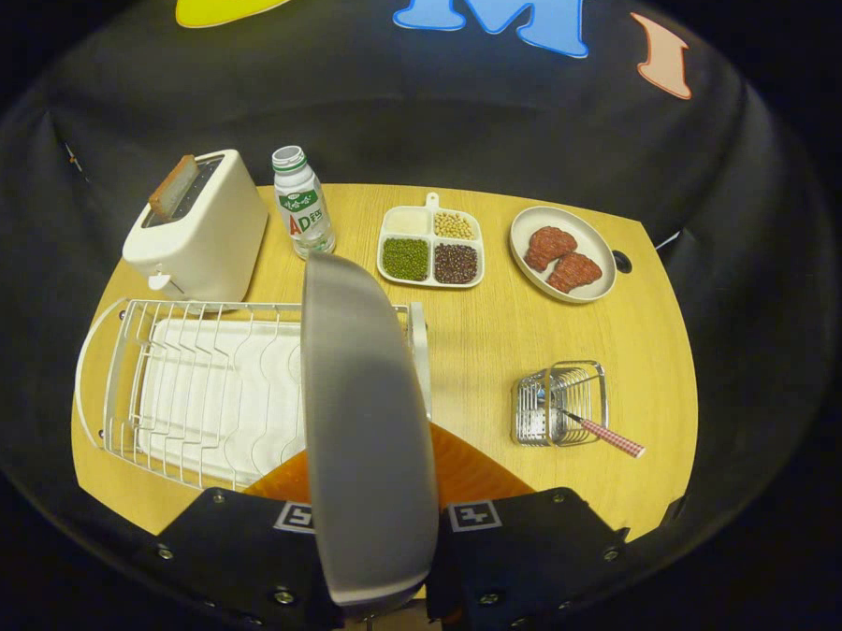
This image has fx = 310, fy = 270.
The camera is 14.9 inches above the work surface.
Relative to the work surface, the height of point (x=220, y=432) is 0.9 inches.
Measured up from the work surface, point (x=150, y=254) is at 6.8 inches.
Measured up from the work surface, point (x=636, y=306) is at 0.0 inches.
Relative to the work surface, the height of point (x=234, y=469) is 0.8 inches.
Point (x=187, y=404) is 0.9 inches above the work surface.
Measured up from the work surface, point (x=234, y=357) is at 1.0 inches.
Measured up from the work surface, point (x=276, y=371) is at 0.9 inches.
